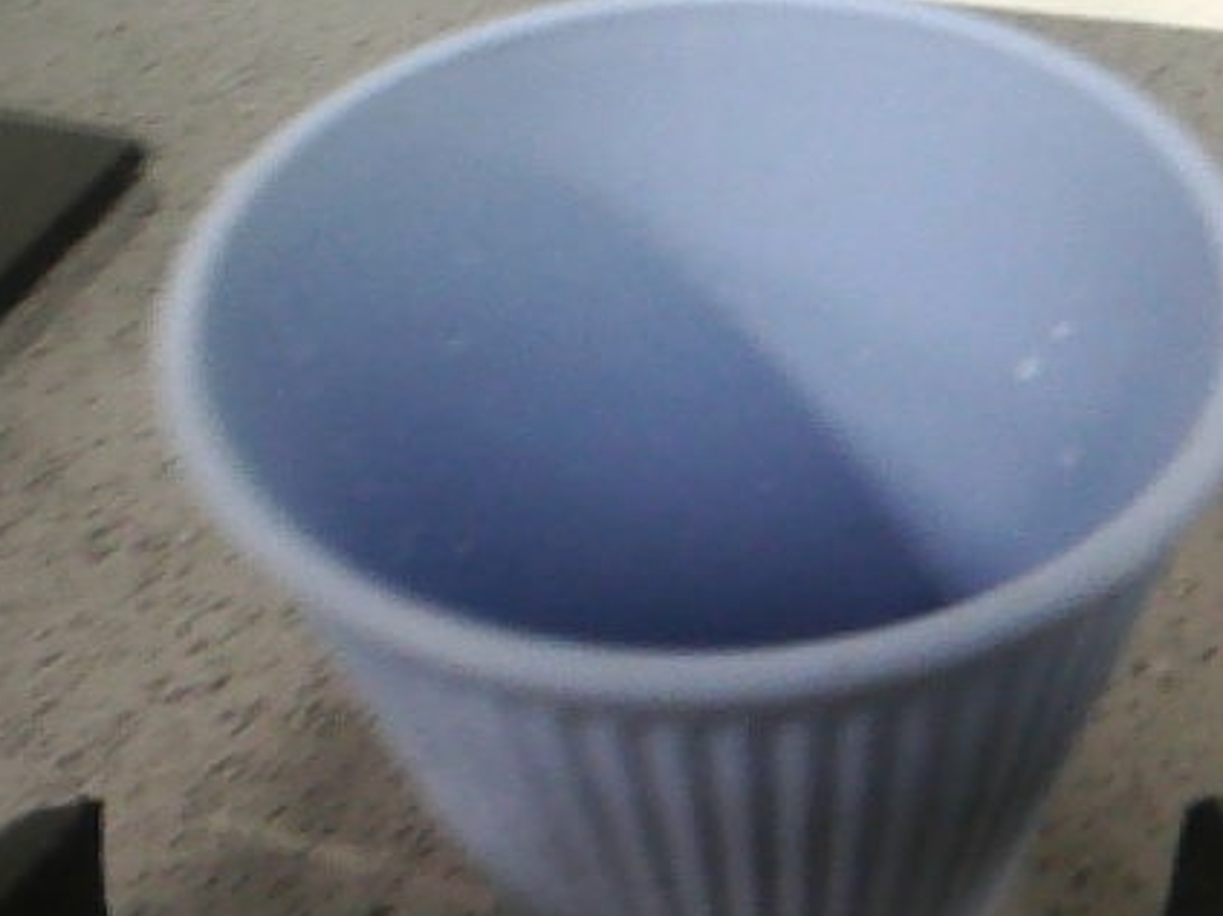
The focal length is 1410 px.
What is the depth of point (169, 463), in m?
0.254
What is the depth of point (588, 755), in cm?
9.3
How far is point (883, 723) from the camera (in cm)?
8.9
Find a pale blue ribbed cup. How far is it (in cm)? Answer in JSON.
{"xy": [721, 391], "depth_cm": 15.5}
